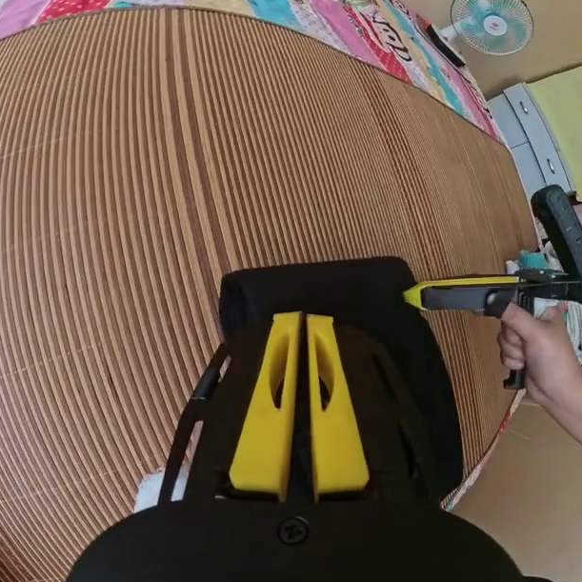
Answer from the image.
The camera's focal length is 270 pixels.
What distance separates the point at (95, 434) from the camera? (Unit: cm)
around 14.5 centimetres

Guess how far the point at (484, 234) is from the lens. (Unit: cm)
around 51.2 centimetres

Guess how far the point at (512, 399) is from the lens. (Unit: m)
around 0.508 metres

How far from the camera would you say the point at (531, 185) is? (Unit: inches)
around 55.2 inches

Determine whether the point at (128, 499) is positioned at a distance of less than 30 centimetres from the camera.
yes

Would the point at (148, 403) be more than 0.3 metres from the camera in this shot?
no

